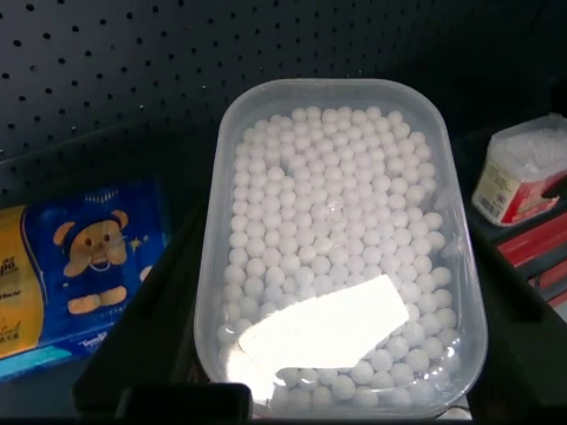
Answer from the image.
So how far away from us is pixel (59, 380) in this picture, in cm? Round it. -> About 33 cm.
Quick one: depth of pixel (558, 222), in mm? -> About 421 mm.
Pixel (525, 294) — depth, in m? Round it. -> About 0.09 m.
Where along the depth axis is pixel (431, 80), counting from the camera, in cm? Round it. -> About 55 cm.
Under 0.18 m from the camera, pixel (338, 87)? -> Yes.
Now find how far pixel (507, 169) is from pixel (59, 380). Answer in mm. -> About 441 mm.
